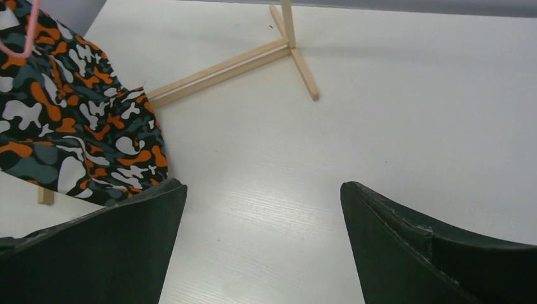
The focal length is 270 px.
**The shorts at pixel (69, 126) on the left side of the tool?**
yep

**How far does the TCP still need to travel forward to reach the level of the shorts at pixel (69, 126)?**
about 0.194 metres

